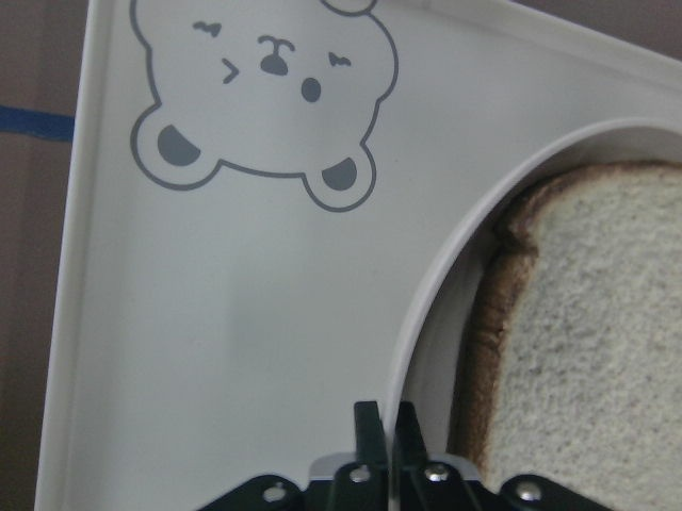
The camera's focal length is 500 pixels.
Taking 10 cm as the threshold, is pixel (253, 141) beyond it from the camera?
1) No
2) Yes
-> 2)
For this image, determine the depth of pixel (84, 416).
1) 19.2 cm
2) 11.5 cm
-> 1)
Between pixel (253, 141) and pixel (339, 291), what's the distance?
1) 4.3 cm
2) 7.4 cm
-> 2)
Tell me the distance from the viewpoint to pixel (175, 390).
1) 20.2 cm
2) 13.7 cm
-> 1)
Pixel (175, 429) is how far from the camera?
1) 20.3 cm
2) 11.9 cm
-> 1)
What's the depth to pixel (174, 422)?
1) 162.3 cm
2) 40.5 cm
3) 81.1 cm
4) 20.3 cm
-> 4)
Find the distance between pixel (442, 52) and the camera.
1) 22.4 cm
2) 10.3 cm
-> 1)
